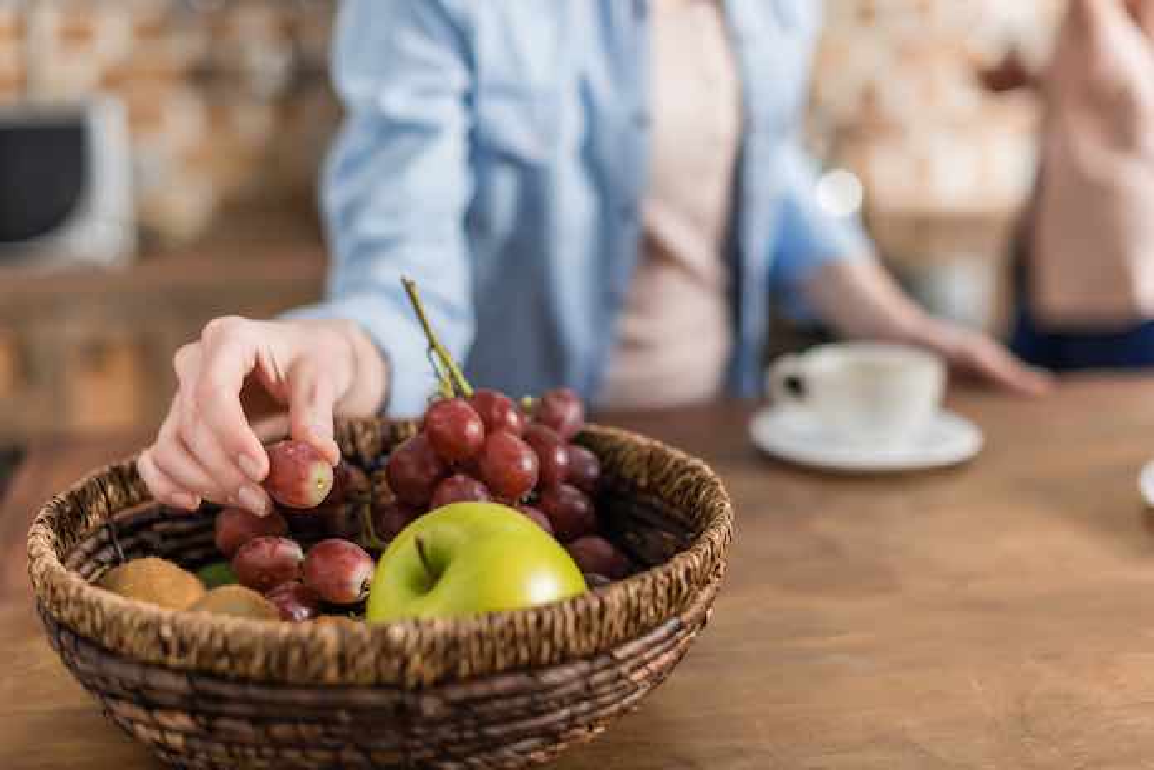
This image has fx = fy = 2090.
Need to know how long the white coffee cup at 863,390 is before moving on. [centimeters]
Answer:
close to 10.6 cm
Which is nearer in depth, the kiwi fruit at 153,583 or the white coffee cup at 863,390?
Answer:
The kiwi fruit is closer.
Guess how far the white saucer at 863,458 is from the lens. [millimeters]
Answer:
Depth: 1199 mm.
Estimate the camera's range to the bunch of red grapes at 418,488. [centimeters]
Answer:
It's roughly 92.4 cm from the lens.
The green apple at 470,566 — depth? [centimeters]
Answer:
It's about 81.1 cm away.
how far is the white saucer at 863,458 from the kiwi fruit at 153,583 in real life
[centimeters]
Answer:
About 47.6 cm.
